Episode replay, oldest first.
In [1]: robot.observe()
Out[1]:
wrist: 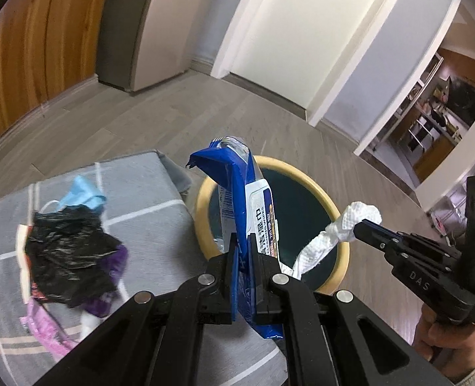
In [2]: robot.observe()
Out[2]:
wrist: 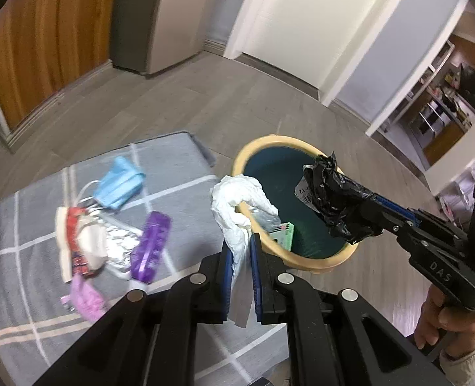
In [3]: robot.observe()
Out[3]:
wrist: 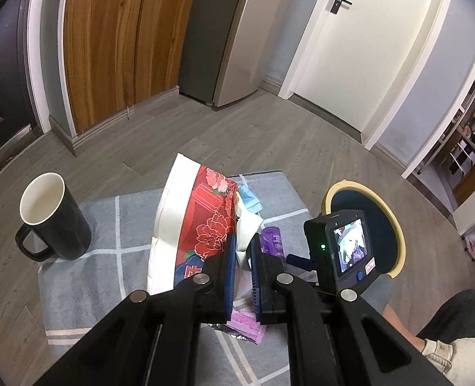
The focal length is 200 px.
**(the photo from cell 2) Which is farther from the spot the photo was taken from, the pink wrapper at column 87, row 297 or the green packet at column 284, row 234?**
The green packet

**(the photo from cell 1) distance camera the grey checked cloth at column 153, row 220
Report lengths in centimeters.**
25.3 cm

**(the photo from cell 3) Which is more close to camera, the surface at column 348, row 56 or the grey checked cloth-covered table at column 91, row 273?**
The grey checked cloth-covered table at column 91, row 273

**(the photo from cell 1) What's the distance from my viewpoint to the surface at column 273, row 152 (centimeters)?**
87.9 cm

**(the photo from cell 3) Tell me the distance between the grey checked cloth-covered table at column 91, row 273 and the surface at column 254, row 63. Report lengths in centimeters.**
121.2 cm

